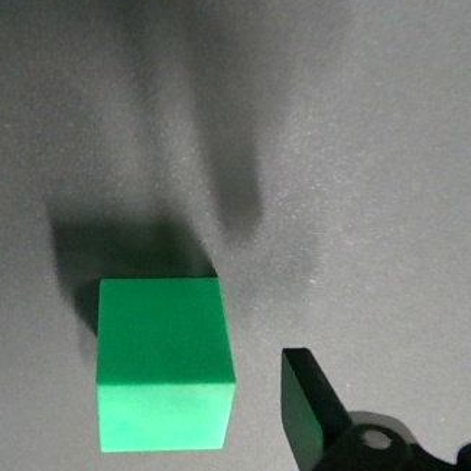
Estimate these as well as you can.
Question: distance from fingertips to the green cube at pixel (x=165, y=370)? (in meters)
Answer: Estimated at 0.030 m.

